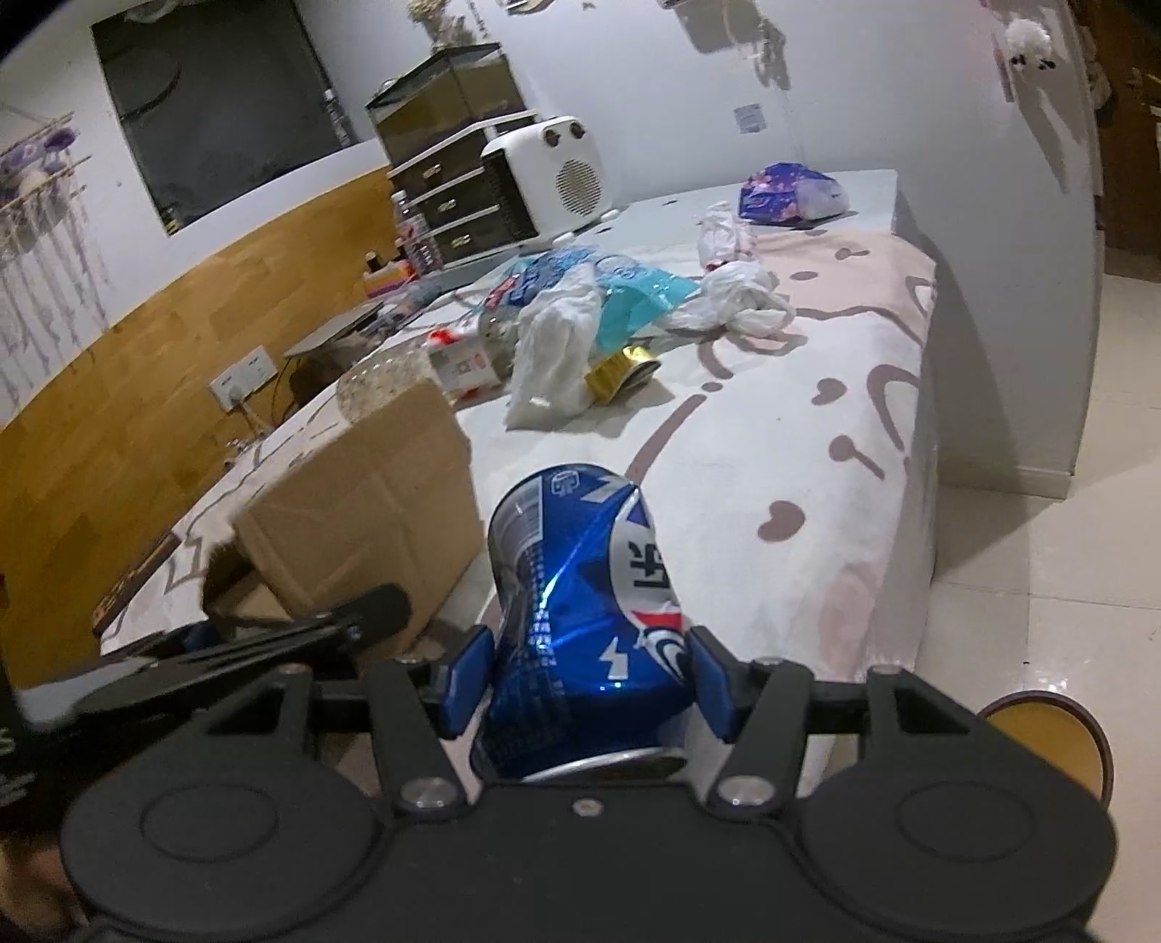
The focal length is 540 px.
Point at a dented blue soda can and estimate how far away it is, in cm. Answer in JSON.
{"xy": [580, 617], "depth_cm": 11.9}
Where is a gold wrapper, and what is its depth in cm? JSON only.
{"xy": [617, 366], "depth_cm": 33.1}
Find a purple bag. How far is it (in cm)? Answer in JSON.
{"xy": [790, 189], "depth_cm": 53.2}
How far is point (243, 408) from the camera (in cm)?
108.6
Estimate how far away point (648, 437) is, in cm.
30.2
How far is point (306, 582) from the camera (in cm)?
17.4
